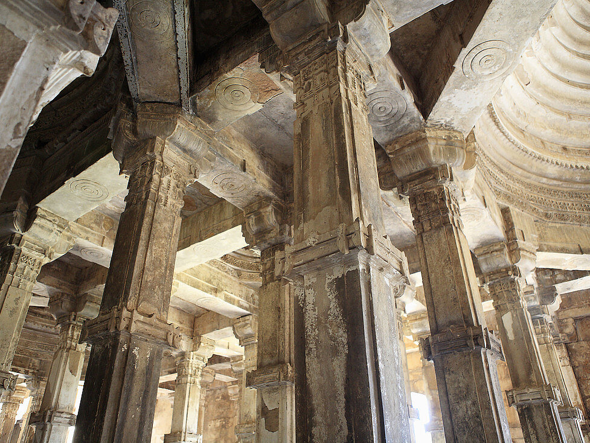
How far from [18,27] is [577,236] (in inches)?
422

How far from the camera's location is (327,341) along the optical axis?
2777 mm

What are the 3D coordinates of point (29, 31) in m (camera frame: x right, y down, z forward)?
(-0.99, -0.71, 1.60)

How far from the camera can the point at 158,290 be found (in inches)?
174

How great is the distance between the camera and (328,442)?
98.9 inches

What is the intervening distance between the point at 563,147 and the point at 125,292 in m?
10.2

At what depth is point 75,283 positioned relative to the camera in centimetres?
1054

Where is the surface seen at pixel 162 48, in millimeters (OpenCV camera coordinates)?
(-1484, -1944, 4830)

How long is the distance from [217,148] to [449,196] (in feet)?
10.9

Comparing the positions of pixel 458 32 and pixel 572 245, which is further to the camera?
pixel 572 245

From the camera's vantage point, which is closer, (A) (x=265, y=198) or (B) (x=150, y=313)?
(B) (x=150, y=313)

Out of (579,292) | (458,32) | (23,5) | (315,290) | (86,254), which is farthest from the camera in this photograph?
(579,292)

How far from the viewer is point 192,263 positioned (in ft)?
29.3

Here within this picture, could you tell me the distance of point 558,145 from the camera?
33.5ft

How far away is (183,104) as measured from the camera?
5.42m

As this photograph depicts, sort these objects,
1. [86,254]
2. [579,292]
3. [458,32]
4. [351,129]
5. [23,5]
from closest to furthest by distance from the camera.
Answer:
[23,5], [351,129], [458,32], [86,254], [579,292]

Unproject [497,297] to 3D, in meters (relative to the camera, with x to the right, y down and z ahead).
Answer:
(3.85, 1.44, 8.26)

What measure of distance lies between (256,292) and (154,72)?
7264mm

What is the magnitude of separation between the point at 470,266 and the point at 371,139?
2558 millimetres

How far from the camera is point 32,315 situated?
12.6 metres

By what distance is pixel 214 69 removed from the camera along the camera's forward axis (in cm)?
533

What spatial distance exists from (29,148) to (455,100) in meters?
7.29

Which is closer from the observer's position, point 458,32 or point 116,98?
point 458,32
